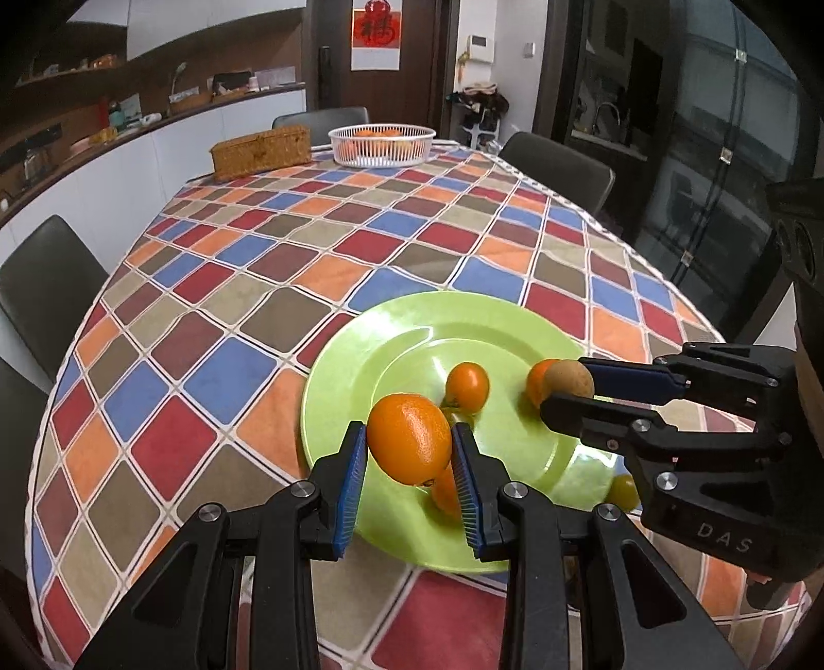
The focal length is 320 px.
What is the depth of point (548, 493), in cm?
16.5
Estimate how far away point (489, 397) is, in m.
0.221
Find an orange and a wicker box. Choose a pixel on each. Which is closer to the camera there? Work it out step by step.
Orange: at (407, 431), depth ≈ 10.9 cm
Wicker box: at (281, 147), depth ≈ 60.8 cm
Depths: 10.9 < 60.8
Closer: orange
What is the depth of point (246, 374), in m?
0.231
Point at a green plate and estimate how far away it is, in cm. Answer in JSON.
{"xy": [407, 342], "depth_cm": 24.7}
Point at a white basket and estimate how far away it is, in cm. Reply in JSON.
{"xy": [407, 150], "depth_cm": 61.2}
